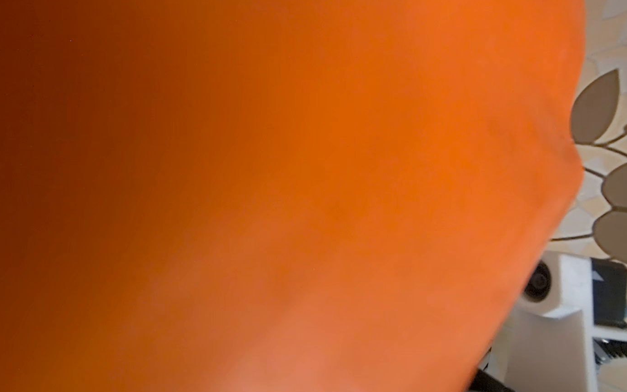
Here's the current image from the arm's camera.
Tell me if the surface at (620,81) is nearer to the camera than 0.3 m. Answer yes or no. No
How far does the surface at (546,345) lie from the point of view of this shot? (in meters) 0.13 m
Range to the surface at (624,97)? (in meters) 0.46 m
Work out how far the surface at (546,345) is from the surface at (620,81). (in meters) 0.54 m
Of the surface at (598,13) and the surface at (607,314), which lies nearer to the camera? The surface at (607,314)
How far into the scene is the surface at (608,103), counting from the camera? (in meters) 0.47 m
